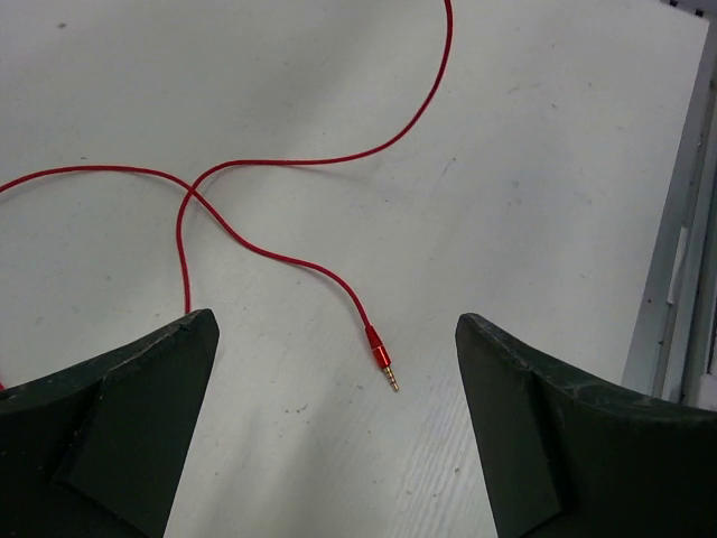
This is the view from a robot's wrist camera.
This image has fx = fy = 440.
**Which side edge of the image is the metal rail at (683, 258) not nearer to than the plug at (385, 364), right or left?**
Left

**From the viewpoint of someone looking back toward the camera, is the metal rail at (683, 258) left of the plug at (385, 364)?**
Yes

